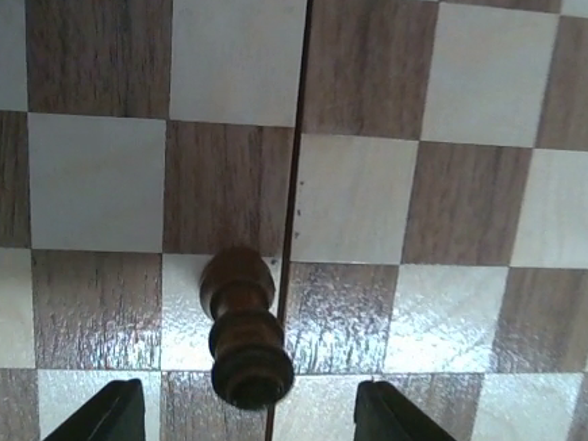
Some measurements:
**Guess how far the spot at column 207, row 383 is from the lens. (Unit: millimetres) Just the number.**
131

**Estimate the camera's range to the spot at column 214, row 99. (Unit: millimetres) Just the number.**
115

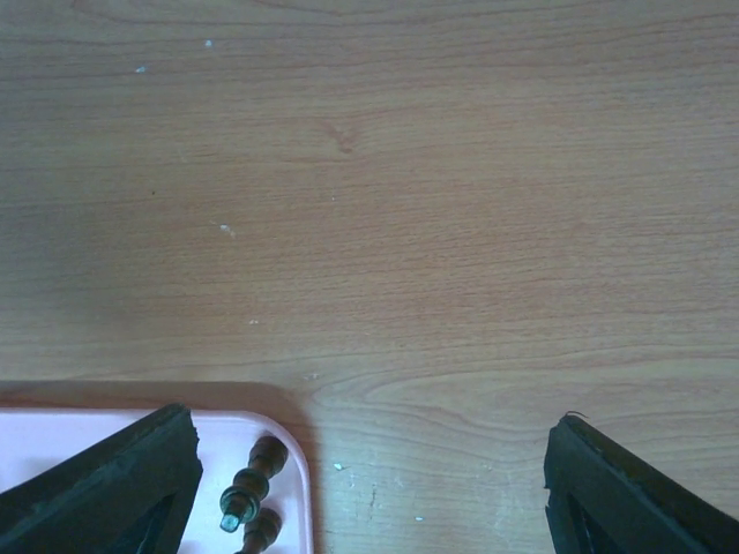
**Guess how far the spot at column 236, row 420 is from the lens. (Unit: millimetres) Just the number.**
212

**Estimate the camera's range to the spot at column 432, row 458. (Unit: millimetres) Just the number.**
220

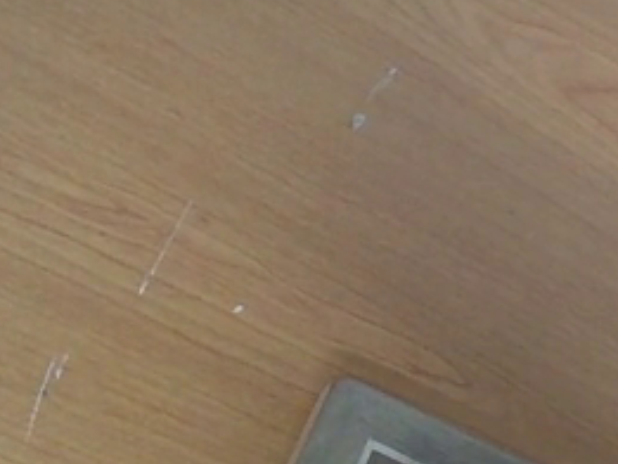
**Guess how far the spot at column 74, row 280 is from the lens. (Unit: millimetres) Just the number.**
397

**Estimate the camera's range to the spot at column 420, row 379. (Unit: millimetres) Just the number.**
414

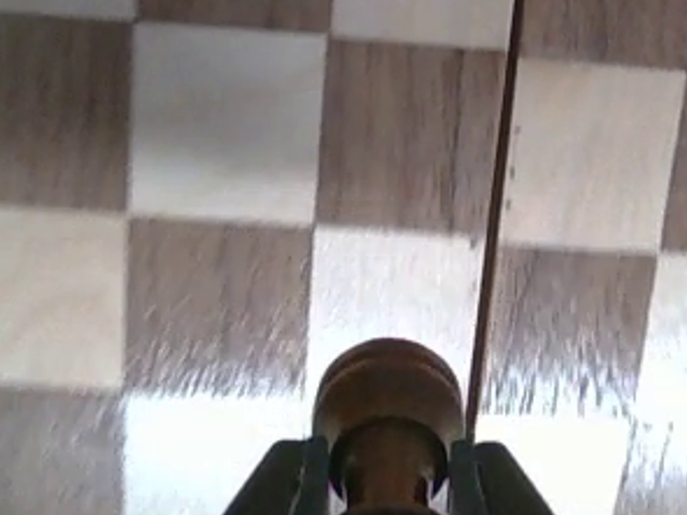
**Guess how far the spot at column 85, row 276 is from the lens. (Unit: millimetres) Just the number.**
150

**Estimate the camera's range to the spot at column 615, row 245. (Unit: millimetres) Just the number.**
151

